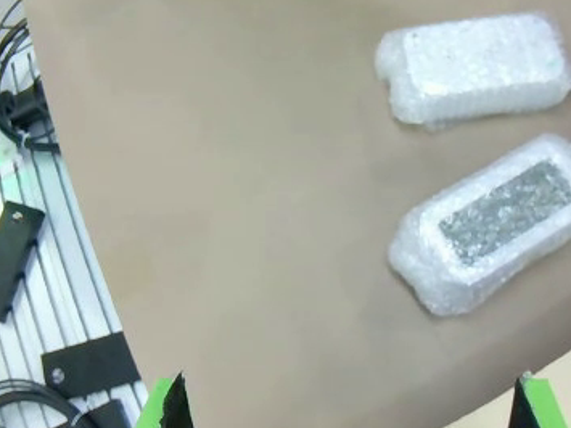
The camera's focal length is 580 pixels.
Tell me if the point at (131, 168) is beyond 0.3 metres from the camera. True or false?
True.
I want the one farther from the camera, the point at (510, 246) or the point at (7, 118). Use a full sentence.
Comparing the point at (510, 246) with the point at (7, 118), the object at greater depth is the point at (7, 118).
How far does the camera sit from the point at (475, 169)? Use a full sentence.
The scene depth at the point at (475, 169) is 0.483 metres.
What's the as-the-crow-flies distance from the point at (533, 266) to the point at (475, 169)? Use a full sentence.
The distance of the point at (533, 266) from the point at (475, 169) is about 0.097 metres.
